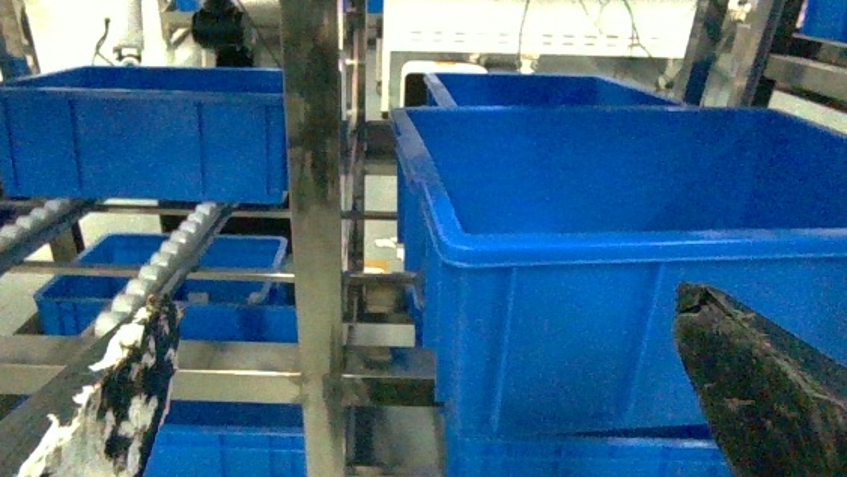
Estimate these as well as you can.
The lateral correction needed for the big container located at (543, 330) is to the right.
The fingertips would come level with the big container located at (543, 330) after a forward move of 22 centimeters.
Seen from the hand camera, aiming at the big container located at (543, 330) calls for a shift down.
